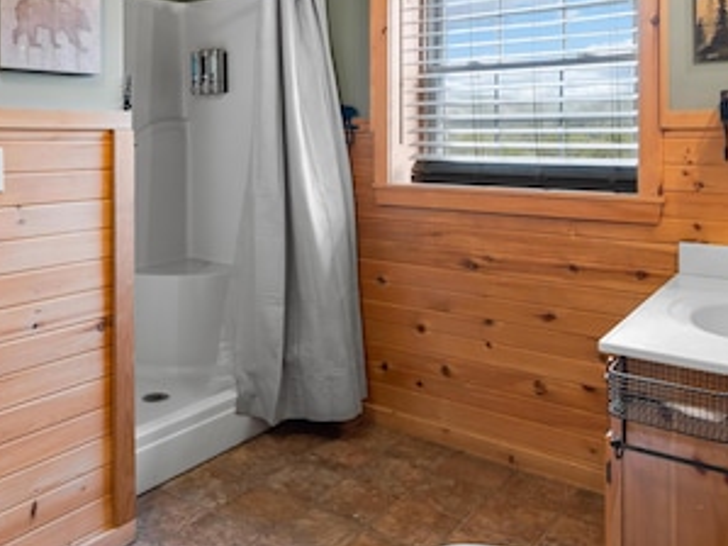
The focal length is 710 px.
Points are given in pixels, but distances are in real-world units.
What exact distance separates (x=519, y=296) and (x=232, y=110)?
5.16 ft

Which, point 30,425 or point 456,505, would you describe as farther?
point 456,505

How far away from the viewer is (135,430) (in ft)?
7.72

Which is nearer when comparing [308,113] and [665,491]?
[665,491]

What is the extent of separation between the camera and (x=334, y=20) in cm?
300

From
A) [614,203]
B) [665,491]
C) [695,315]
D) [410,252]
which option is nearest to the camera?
[665,491]

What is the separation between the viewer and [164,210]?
135 inches

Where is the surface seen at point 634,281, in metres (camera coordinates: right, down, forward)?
(0.90, 0.01, 2.50)

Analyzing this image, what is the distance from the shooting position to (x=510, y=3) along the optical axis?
106 inches

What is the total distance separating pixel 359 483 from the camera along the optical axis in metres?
2.67

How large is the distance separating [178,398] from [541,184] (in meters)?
1.68

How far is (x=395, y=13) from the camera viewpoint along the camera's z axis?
9.47 feet

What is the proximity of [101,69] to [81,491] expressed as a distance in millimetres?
1215

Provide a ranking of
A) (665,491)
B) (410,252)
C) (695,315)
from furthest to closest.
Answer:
(410,252) > (695,315) > (665,491)

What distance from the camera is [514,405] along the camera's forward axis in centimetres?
281

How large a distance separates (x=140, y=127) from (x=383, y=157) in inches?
47.7

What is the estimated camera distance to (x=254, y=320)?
115 inches

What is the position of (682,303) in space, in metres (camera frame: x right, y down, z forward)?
(0.87, 0.07, 2.06)

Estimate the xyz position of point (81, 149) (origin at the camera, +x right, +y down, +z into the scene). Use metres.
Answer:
(-0.81, -0.35, 1.94)

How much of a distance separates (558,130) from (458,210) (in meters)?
0.48

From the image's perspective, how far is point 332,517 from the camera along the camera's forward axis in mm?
2436

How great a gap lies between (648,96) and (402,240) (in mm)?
1092

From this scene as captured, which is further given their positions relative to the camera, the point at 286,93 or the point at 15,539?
the point at 286,93
